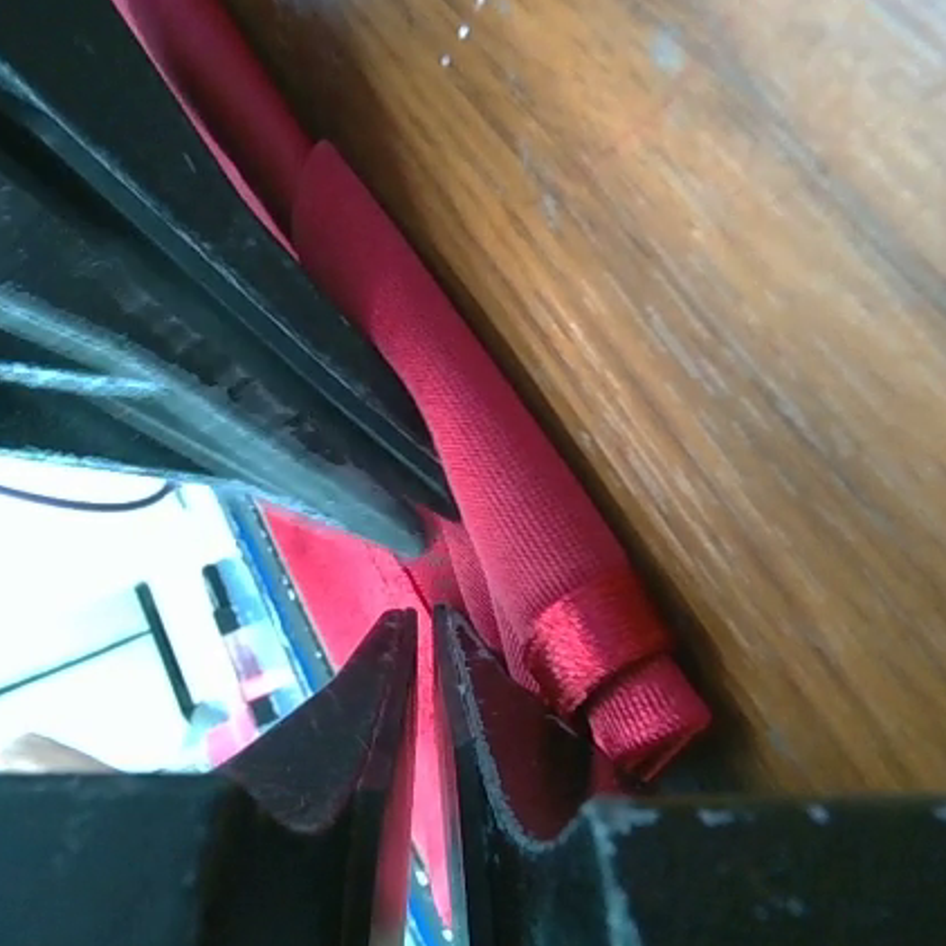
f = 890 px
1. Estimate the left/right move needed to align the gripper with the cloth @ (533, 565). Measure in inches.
0.5 inches to the right, roughly.
